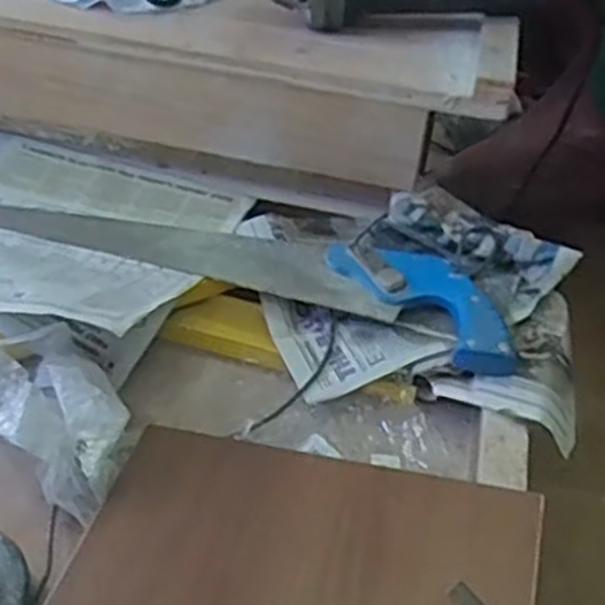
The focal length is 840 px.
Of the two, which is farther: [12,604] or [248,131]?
[248,131]

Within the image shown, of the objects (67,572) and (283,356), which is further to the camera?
(283,356)

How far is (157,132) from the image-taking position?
788 mm

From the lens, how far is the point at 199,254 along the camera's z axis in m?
0.74

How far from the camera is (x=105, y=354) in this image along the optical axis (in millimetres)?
673

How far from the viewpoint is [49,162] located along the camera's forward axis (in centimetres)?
82.0

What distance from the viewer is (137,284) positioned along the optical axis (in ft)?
2.23

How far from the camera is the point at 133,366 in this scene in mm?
692

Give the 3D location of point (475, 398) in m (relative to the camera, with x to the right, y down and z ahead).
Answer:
(0.132, 0.073, 0.637)

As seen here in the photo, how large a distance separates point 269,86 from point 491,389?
0.32m

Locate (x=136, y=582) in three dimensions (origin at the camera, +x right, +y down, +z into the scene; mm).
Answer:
(-101, 170, 505)

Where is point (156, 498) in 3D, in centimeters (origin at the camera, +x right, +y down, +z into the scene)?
(-9.7, 13.0, 55.6)

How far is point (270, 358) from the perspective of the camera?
69.0 centimetres

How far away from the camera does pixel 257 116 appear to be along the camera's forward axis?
2.441 ft

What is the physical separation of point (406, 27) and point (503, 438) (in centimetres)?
40.1

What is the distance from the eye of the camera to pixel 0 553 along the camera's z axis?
0.52 m

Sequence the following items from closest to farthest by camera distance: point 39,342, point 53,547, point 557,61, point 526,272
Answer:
point 53,547
point 39,342
point 526,272
point 557,61

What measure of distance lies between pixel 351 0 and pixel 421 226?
21.3 centimetres

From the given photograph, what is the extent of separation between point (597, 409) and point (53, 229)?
2.588 ft

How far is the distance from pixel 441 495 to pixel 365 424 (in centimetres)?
12.6

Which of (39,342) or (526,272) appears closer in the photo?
(39,342)

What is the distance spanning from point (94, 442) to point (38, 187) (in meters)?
0.33

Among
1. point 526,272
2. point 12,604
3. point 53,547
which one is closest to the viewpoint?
point 12,604
